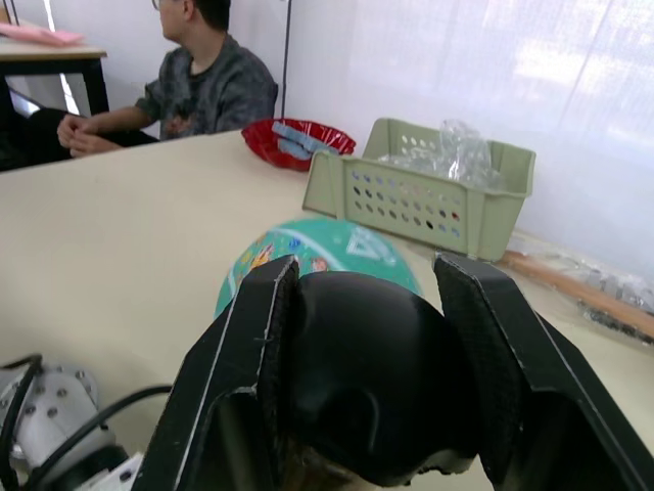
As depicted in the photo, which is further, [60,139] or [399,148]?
[60,139]

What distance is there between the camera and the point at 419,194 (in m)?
0.54

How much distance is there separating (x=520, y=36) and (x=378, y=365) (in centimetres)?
77.0

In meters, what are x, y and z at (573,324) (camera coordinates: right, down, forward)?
(0.294, 0.097, 0.470)

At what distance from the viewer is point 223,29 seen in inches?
45.53

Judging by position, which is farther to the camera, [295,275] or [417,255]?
[417,255]

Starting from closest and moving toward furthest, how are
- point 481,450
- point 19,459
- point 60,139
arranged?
point 481,450, point 19,459, point 60,139

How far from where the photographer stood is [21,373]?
0.850ft

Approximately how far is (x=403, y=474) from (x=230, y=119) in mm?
1115

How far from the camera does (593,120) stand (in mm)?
630

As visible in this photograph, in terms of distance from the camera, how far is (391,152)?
2.491 feet

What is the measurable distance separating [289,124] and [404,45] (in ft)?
0.93

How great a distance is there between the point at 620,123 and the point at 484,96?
21.8 cm

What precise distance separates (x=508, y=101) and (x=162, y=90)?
3.432 ft

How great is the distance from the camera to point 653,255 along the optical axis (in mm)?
627

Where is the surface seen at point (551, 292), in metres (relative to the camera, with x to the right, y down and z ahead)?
(0.290, 0.063, 0.512)

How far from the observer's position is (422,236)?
22.15 inches

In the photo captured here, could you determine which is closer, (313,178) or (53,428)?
(53,428)

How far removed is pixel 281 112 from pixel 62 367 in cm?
89.8

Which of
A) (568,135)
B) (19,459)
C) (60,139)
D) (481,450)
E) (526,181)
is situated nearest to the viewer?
(481,450)

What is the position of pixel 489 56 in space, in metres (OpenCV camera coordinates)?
(0.291, -0.329, 0.703)

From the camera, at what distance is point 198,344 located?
0.07 m

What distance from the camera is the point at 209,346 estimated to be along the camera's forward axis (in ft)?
0.21
